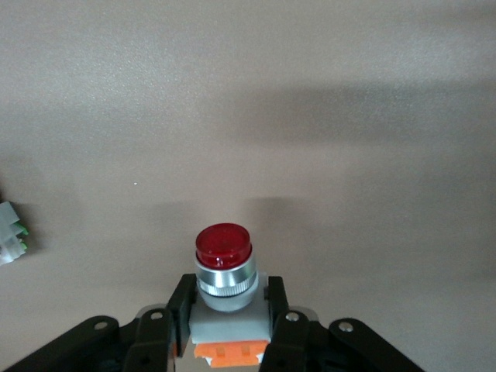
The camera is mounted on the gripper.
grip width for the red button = 2.3 centimeters
